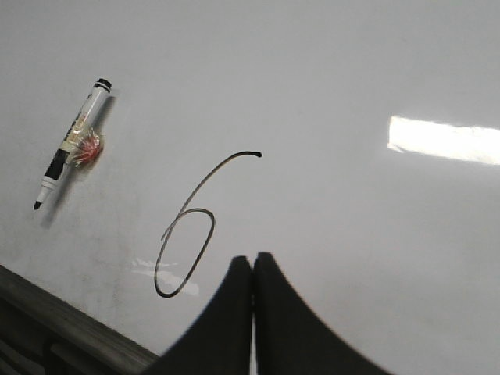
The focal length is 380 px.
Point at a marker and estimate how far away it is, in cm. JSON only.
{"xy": [82, 124], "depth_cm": 37.5}
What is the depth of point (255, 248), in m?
0.279
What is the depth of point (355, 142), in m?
0.279
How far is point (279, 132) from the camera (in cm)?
30.8
